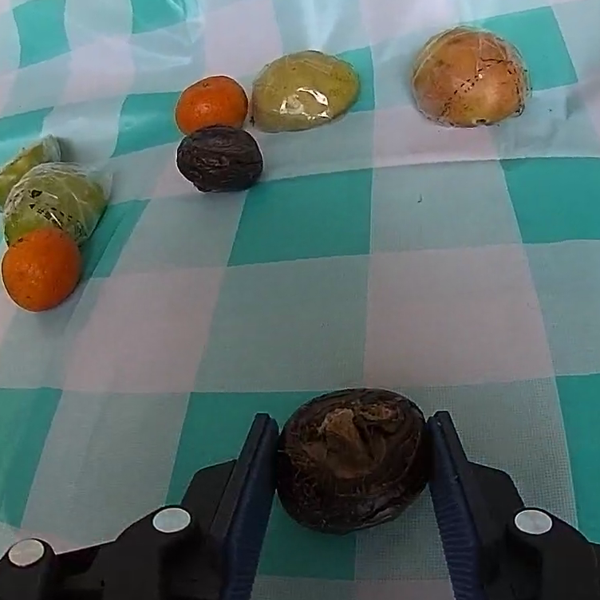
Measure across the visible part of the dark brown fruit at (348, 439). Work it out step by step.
True span ~ 3.4 cm
Endpoints: (342, 391), (361, 528)
Span in pixels = sqrt((361 - 342)**2 + (528 - 391)**2) = 138 px
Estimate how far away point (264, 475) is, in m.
0.10
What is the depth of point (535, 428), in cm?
12.6
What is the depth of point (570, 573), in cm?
6.2
